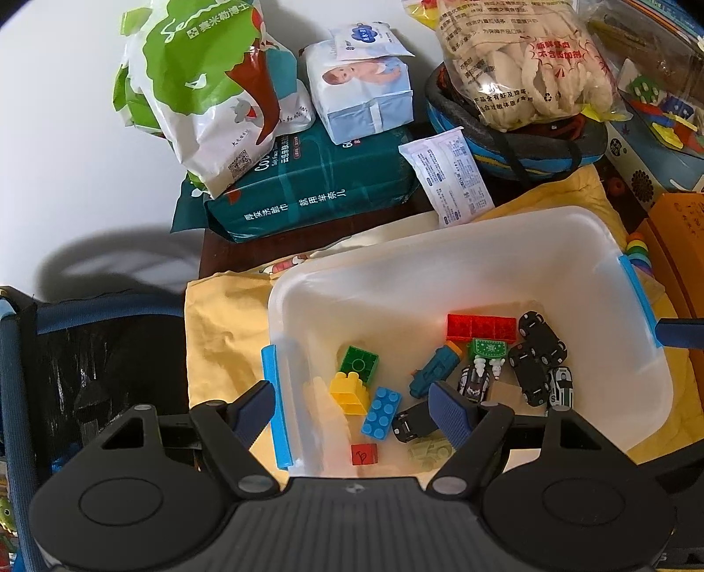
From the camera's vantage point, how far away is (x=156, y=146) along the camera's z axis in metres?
0.462

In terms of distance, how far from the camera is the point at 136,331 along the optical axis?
65.8 cm

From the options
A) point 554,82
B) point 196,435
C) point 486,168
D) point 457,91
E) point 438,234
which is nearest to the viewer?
point 196,435

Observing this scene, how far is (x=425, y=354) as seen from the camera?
330 millimetres

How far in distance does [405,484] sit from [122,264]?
0.922 m

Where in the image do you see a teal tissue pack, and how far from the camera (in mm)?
(308, 194), 385 mm

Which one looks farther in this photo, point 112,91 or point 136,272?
point 136,272

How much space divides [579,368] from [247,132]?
437 mm

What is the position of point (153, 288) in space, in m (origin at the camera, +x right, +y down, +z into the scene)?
(-0.593, -0.071, 0.849)

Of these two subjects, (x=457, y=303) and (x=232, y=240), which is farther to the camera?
(x=232, y=240)

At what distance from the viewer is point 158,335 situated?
0.661 meters

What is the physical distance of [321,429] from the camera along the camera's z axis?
229mm

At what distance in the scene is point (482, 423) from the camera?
0.086 meters

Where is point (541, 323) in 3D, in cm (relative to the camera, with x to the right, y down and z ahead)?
(20.1, 1.1, 30.8)

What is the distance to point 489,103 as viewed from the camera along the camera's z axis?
0.294m

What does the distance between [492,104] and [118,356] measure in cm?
85.8

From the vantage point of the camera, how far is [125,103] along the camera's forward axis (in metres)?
0.274

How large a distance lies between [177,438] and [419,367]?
10.77 inches

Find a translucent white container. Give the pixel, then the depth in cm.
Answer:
(440, 247), 22.6 cm
